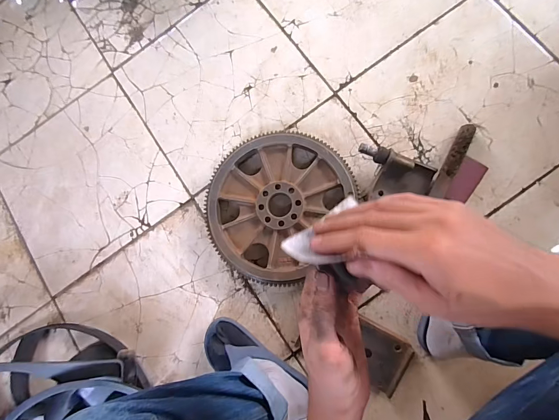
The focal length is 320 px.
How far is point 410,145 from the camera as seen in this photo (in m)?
0.682

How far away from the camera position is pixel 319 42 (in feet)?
2.413

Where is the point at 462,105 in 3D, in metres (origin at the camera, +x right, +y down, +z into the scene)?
(0.392, -0.223, 0.674)

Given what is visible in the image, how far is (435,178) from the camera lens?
25.77 inches

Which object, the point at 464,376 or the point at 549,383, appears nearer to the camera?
the point at 549,383

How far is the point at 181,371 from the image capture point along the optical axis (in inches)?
26.54

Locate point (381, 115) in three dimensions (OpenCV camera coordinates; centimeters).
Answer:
(22.7, -20.9, 69.7)

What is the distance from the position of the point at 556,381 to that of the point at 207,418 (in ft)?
1.202

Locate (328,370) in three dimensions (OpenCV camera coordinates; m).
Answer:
(0.035, 0.112, 0.221)

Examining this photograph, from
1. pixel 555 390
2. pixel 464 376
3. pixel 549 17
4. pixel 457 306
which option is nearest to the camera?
pixel 457 306

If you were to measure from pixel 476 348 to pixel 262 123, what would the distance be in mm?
584

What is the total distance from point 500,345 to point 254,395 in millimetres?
353

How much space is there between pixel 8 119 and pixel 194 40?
1.768ft

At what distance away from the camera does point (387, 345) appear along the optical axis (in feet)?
2.007

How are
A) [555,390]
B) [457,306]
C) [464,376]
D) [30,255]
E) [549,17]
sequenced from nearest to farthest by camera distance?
[457,306], [555,390], [464,376], [549,17], [30,255]

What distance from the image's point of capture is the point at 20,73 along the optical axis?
2.783ft

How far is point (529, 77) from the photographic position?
0.664 metres

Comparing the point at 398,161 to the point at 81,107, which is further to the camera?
the point at 81,107

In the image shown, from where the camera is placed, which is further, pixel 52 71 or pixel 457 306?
pixel 52 71

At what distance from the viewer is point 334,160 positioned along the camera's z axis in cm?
65.1

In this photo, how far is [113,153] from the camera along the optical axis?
2.548 feet

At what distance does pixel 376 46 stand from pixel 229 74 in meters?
0.347

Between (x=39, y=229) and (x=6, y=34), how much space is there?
0.565 meters
